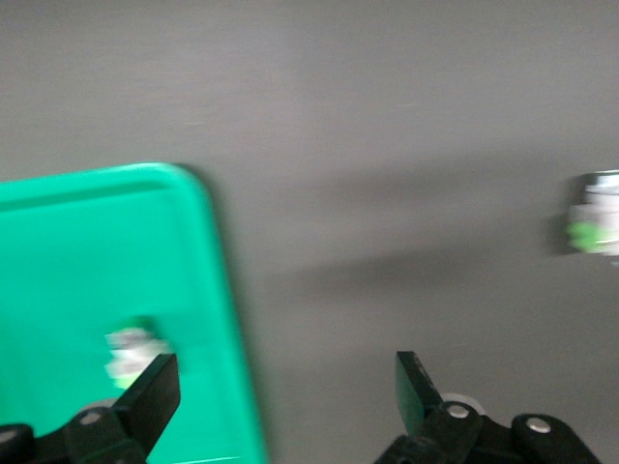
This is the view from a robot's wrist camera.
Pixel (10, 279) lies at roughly 13 inches from the camera.
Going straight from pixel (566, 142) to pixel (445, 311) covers 7 inches.
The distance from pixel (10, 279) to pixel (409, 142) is 14 inches.
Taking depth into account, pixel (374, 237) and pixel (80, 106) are 10 inches apart.
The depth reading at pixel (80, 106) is 11 inches.
